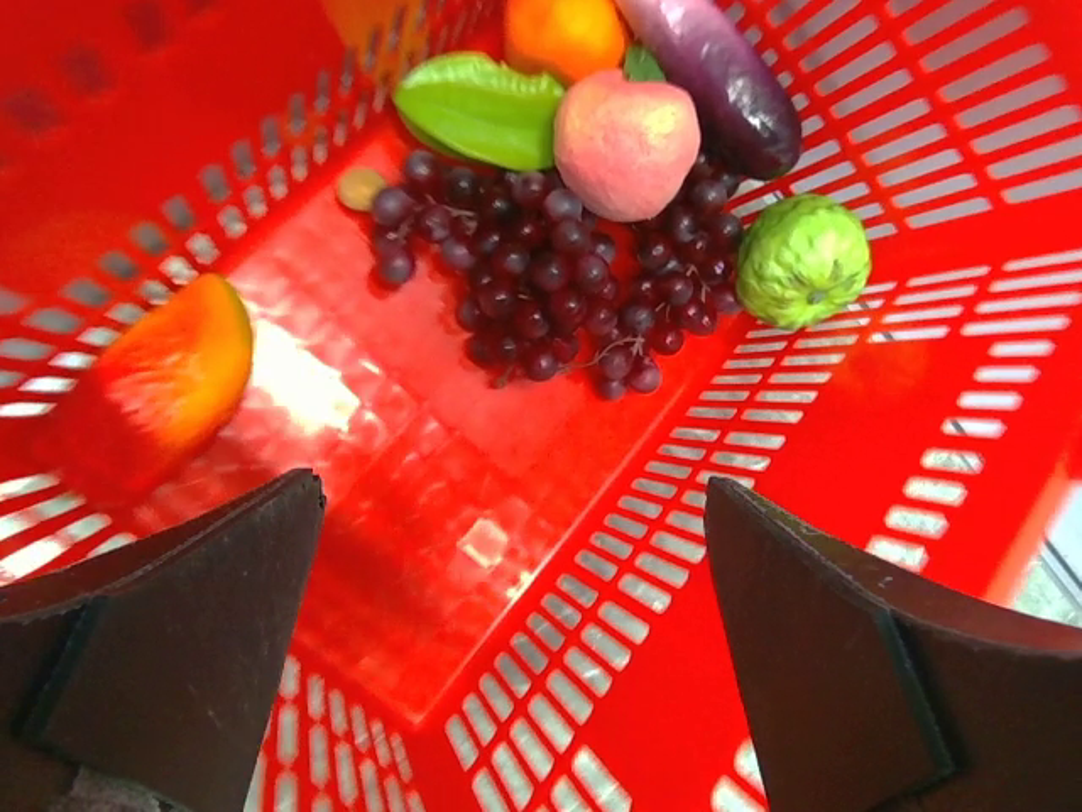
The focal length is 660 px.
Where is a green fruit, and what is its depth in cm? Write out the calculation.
Position in the image: (805, 257)
Opposite edges: (803, 195), (803, 327)
Apparent size = 327 − 195 = 132 px
Actual size ≈ 7.3 cm
Depth = focal length × actual size / apparent size = 660 × 7.3 / 132 = 36.5 cm
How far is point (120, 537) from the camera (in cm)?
30.1
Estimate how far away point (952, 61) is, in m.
0.294
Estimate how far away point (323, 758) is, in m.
0.277
